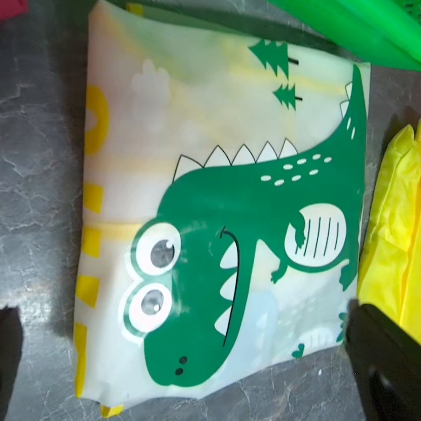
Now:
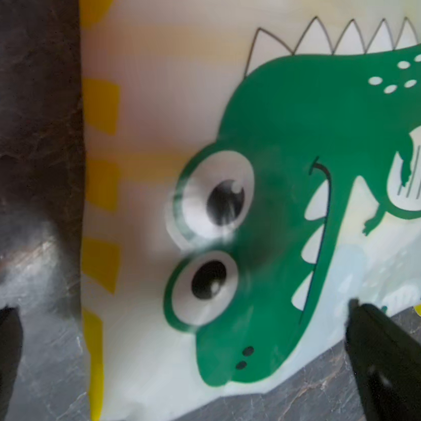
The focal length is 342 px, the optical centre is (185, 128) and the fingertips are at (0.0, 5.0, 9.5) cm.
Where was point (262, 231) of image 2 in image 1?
[188, 273]
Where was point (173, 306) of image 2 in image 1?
[129, 317]
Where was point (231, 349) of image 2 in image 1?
[170, 356]
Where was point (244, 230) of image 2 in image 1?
[175, 271]
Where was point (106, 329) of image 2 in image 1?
[89, 332]
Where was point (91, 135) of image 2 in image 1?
[86, 213]
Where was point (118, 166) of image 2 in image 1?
[100, 231]
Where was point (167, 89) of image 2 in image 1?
[128, 188]
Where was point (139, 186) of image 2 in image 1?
[112, 243]
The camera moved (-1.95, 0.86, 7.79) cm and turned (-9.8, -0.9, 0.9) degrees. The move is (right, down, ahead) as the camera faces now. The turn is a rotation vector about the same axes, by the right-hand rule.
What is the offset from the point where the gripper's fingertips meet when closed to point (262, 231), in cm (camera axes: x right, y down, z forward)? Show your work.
In image 1: (188, 273)
Lens distortion: small
Corrected for the turn = (188, 273) rotated by (9.8, 0.9, -0.9) degrees = (195, 208)
Parallax in x = 195 − 262 = -67 px
Pixels from centre = 195 − 185 = 10 px
Depth = (focal length × move right − pixels from centre × move ahead) ÷ parallax = (342 × (-1.95) − 10 × 7.79) ÷ (-67) = (-666.9 − 77.9) ÷ (-67) = -744.8 ÷ (-67) = 11.1 cm
Right of the camera ≈ 2.5 cm
Down from the camera ≈ 3.1 cm
Offset = (right, down, depth) − fingertips = (2.5, 3.1, 11.1) − (0.0, 5.0, 9.5) = (2.5, -1.9, 1.6) cm
Is that point where the fingertips would close? no
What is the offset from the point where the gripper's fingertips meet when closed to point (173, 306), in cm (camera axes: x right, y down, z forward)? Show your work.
In image 1: (129, 317)
Lens distortion: small, but non-square pixels can throw off triangulation
Depth ≈ 9.8 cm
Right of the camera ≈ -0.4 cm
Down from the camera ≈ 4.8 cm
Offset = (right, down, depth) − fingertips = (-0.4, 4.8, 9.8) − (0.0, 5.0, 9.5) = (-0.4, -0.2, 0.3) cm
Is that point where the fingertips would close? yes
